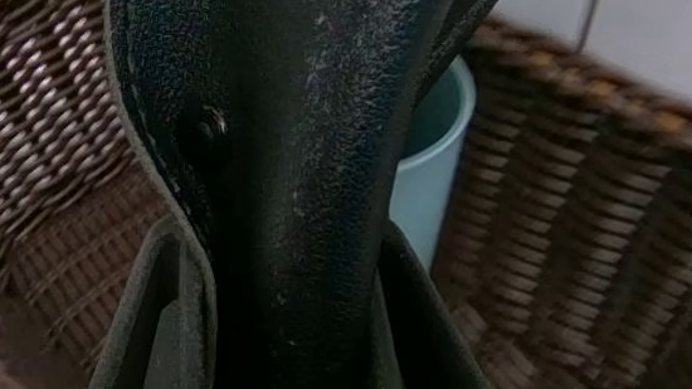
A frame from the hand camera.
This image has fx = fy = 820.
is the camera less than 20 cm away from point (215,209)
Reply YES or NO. YES
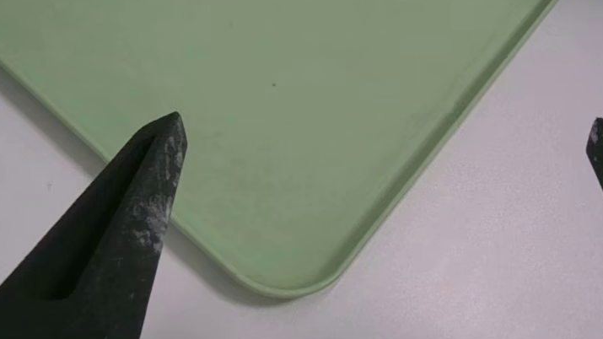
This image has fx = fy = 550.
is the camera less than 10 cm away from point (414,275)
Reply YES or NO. NO
